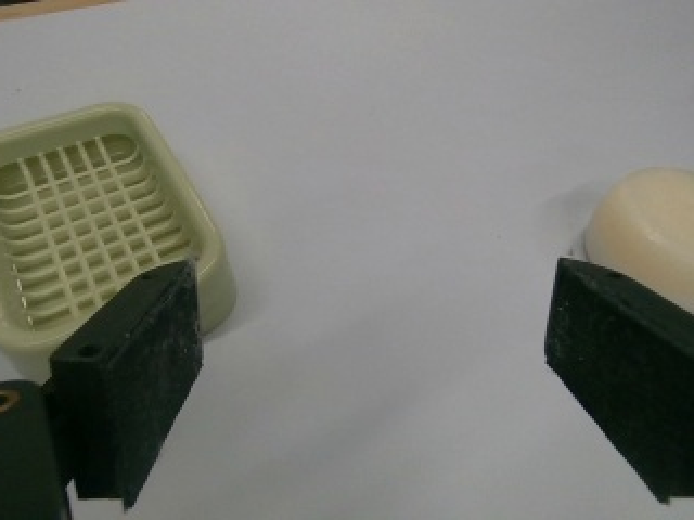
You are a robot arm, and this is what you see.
How far back from the lens is pixel 450,157, in meters?

Pixel 450,157 has a depth from the camera of 0.271 meters.

Give me the range from the camera to pixel 692,421. Use meters.

The depth of pixel 692,421 is 0.068 meters.

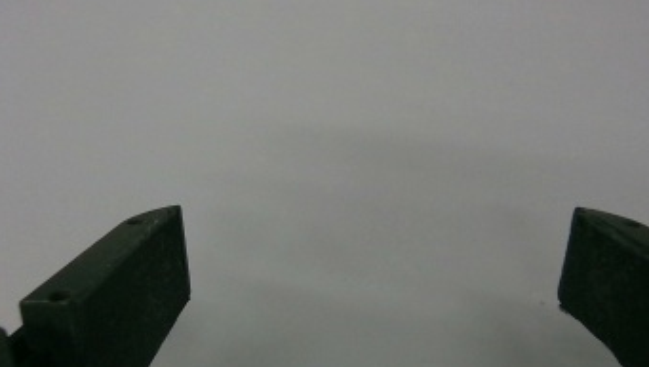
How far back from the lens is pixel 294,326, in meters?

Pixel 294,326 has a depth from the camera of 0.109 meters.

Give me the range from the camera to pixel 52,33. Use meters.

The depth of pixel 52,33 is 0.205 meters.

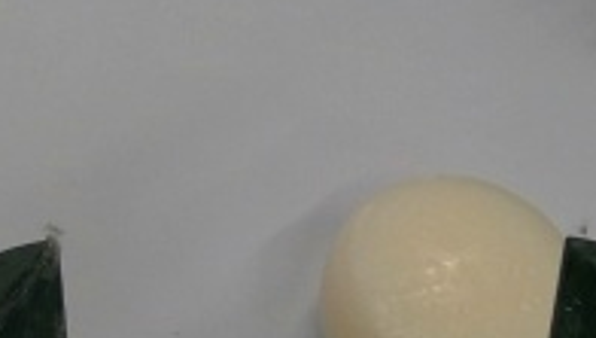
How far back from the lens is pixel 308,193, in meters?

Pixel 308,193 has a depth from the camera of 0.219 meters.

Give me the range from the camera to pixel 95,208. Use meters.

The depth of pixel 95,208 is 0.206 meters.

